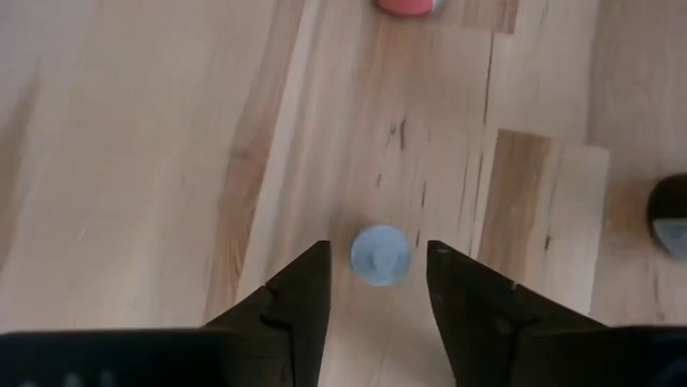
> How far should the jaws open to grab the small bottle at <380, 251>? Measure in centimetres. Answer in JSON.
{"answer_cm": 2.1}
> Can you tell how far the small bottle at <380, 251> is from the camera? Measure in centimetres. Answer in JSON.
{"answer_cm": 12.3}
